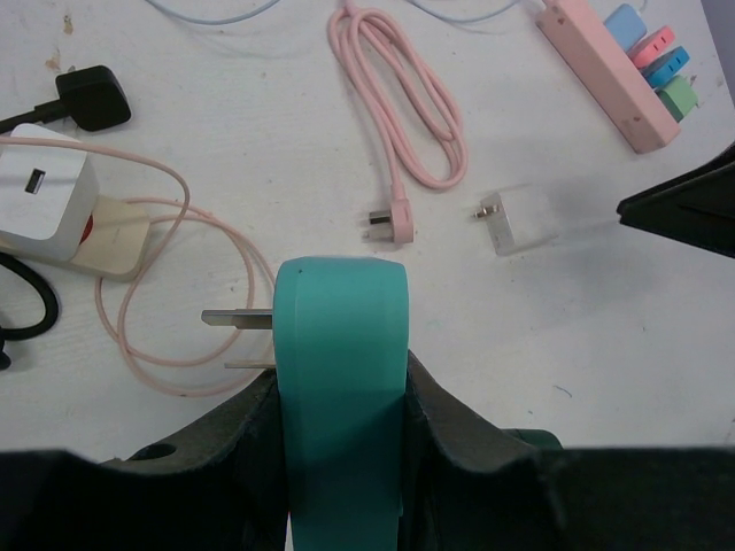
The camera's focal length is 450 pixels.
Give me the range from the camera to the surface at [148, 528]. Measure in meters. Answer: Estimated at 0.048 m.
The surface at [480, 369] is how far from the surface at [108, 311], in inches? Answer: Around 11.5 in.
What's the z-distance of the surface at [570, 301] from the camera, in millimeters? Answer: Somewhere near 446 mm.
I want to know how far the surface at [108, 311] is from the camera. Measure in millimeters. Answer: It's roughly 291 mm from the lens.
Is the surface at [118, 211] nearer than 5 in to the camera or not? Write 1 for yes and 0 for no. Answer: 0
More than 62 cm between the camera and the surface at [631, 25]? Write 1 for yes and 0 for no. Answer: 0
